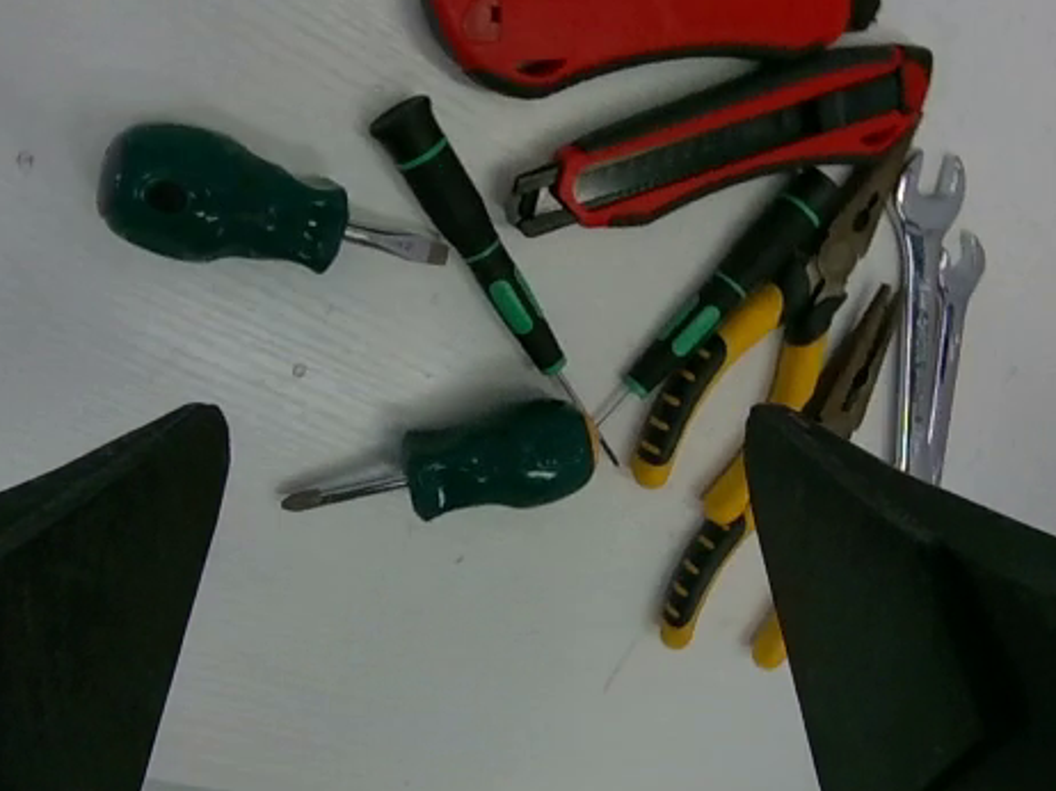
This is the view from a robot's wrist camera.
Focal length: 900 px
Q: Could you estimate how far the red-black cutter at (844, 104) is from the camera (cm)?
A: 29.2cm.
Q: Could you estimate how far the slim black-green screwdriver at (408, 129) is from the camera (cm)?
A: 24.2cm.
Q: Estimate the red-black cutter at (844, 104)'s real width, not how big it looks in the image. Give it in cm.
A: 3.0cm.
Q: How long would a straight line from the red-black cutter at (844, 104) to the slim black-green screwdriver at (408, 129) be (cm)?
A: 14.7cm.
